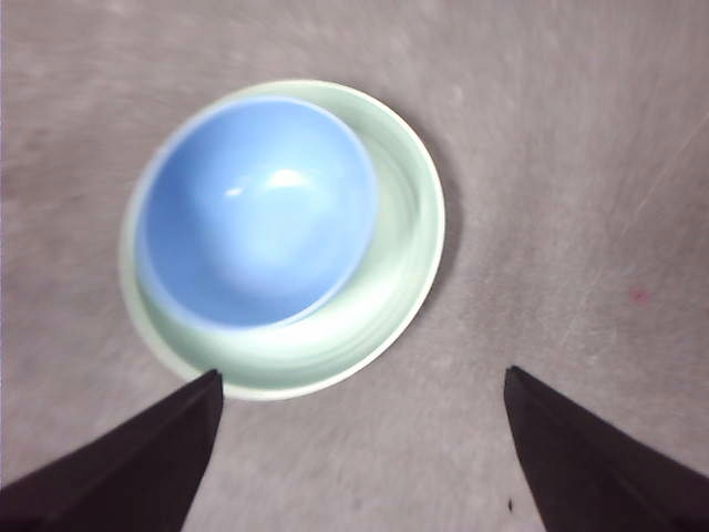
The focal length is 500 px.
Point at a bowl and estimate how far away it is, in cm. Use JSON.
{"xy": [257, 206], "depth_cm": 33.4}
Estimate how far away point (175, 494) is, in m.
0.098
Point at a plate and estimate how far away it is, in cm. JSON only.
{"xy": [388, 288], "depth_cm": 30.1}
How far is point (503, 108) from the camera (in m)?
0.325
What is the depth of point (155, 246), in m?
0.290
